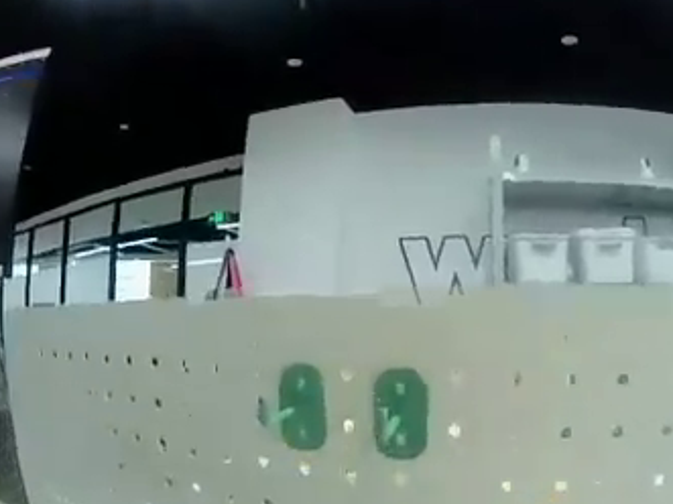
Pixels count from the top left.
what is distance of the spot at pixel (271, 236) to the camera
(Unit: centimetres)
Roughly 295.7 cm.
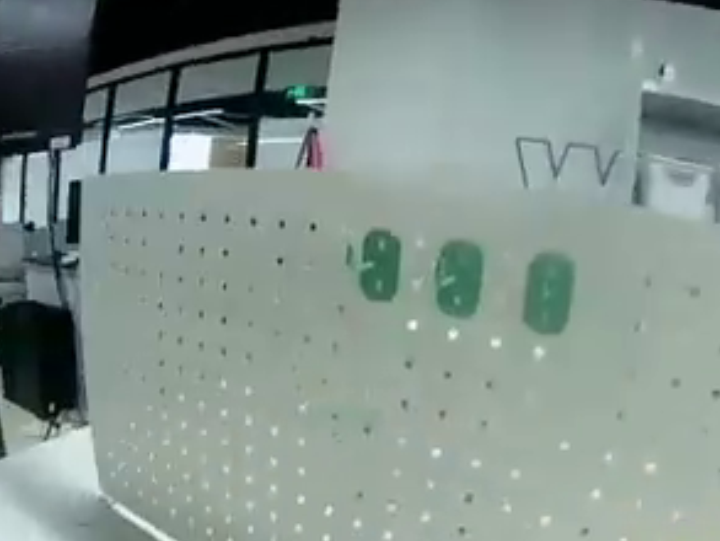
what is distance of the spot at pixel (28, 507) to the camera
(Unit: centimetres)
Roughly 47.5 cm.
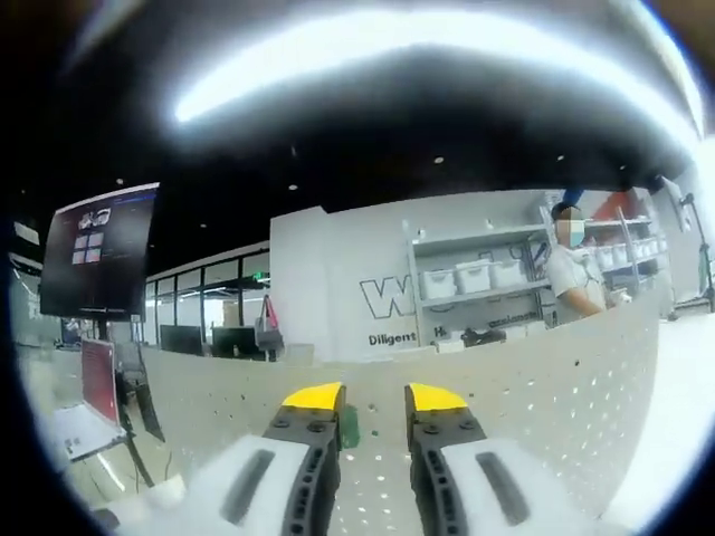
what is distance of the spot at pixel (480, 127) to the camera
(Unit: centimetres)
Roughly 176.0 cm.
